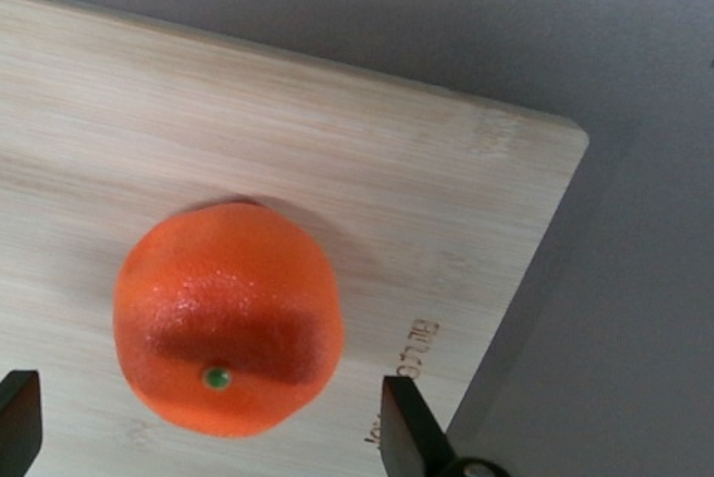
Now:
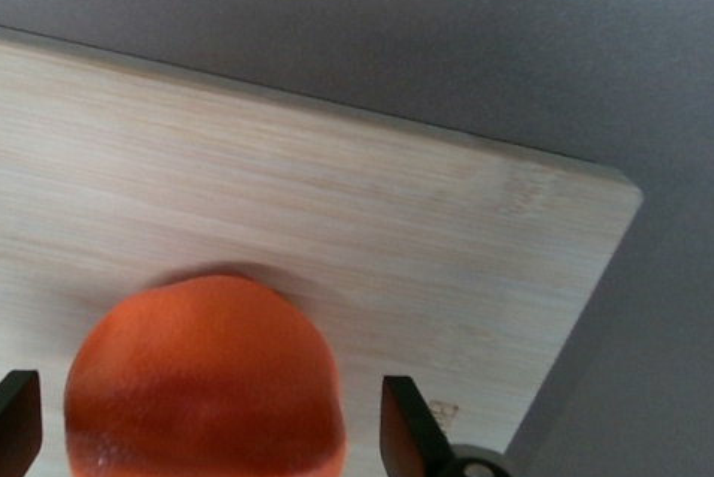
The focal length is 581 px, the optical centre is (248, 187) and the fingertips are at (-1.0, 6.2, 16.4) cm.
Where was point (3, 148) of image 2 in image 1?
[61, 97]
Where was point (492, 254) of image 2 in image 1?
[465, 189]
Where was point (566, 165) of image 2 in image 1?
[526, 113]
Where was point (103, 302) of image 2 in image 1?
[140, 231]
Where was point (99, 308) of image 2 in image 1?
[136, 236]
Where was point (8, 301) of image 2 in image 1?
[58, 230]
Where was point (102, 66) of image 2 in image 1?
[145, 27]
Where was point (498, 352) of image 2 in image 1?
[472, 275]
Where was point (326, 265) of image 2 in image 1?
[327, 197]
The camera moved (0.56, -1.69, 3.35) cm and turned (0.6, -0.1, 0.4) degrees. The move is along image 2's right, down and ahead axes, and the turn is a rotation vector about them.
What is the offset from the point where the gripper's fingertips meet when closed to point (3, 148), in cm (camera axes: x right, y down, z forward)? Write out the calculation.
Match in image 1: (61, 97)
Lens distortion: small
Without the rotation = (61, 97) rotated by (-0.6, 0.1, -0.4) degrees = (62, 105)
Disparity in x = 62 − 3 = 59 px
Pixels from centre = 62 − 248 = -186 px
Depth = (focal length × move right − pixels from centre × move ahead) ÷ disparity = (581 × 0.56 − (-186) × 3.35) ÷ 59 = (325.36 − (-623.1)) ÷ 59 = 948.46 ÷ 59 = 16.1 cm
Right of the camera = (x − centre x) × depth ÷ focal length = (3 − 248) × 16.1 ÷ 581 = -6.8 cm
Down from the camera = (y − centre y) × depth ÷ focal length = (148 − 187) × 16.1 ÷ 581 = -1.1 cm
Offset = (right, down, depth) − fingertips = (-6.8, -1.1, 16.1) − (-1.0, 6.2, 16.4) = (-5.8, -7.3, -0.3) cm
Between the fingers? no
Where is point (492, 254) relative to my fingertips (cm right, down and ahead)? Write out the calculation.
Match in image 1: (465, 189)
Lens distortion: small
Without the rotation = (465, 189) rotated by (-0.6, 0.1, -0.4) degrees = (466, 194)
Disparity in y = 194 − 254 = -60 px
Pixels from centre = 194 − 187 = 7 px
Depth = (focal length × move down − pixels from centre × move ahead) ÷ disparity = (581 × (-1.69) − 7 × 3.35) ÷ (-60) = (-981.89 − 23.45) ÷ (-60) = -1005.34 ÷ (-60) = 16.8 cm
Right of the camera = (x − centre x) × depth ÷ focal length = (492 − 248) × 16.8 ÷ 581 = 7.1 cm
Down from the camera = (y − centre y) × depth ÷ focal length = (254 − 187) × 16.8 ÷ 581 = 1.9 cm
Offset = (right, down, depth) − fingertips = (7.1, 1.9, 16.8) − (-1.0, 6.2, 16.4) = (8.1, -4.3, 0.4) cm
Between the fingers? no
